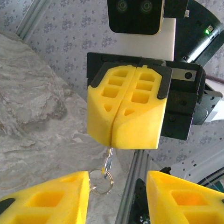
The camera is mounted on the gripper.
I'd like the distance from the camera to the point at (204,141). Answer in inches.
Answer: 29.7
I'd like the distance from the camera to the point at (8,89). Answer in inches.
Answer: 19.8
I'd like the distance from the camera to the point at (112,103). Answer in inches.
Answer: 4.2
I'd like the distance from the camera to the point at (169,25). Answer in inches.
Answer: 5.7
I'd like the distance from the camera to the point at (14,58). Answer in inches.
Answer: 24.5
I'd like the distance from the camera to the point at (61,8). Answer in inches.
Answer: 29.4
